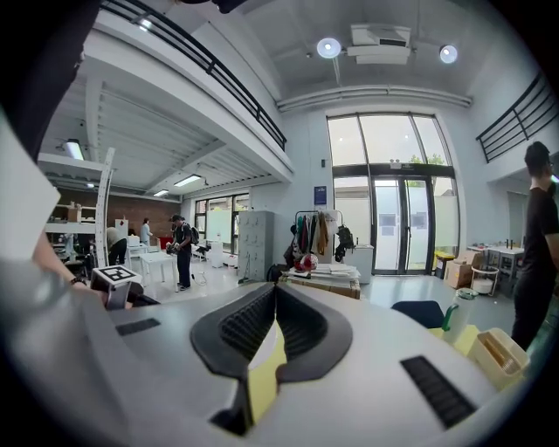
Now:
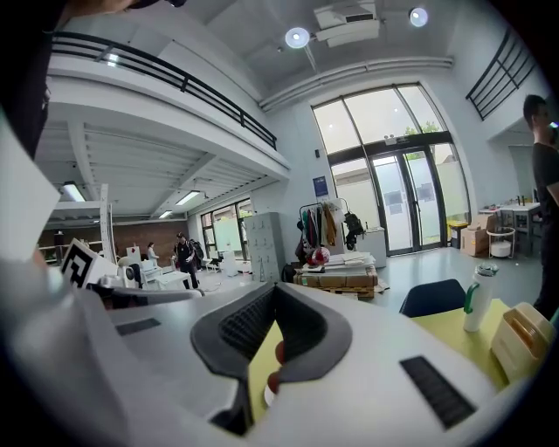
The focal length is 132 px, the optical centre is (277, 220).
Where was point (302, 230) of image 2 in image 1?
[295, 234]
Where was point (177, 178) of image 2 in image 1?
[181, 159]
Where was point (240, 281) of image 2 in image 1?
[224, 274]
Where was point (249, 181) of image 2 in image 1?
[251, 176]
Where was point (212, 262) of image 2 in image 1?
[199, 250]
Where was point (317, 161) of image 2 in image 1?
[321, 171]
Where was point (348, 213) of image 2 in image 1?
[341, 226]
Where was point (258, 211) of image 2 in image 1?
[254, 208]
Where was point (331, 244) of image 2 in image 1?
[320, 252]
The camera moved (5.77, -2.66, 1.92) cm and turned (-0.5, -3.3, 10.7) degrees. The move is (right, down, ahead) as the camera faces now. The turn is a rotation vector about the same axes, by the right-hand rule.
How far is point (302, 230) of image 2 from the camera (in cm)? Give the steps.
Same point in image 1: (295, 234)
Lens distortion: small
Without the rotation = (295, 234) rotated by (0.5, 3.3, -10.7) degrees = (305, 229)
Parallax in x = 305 - 302 = 3 px, too small to triangulate
Depth by eye ≈ 293.1 cm
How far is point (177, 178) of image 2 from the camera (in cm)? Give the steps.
Same point in image 1: (181, 159)
Lens distortion: too large to triangulate
Depth by eye ≈ 254.3 cm
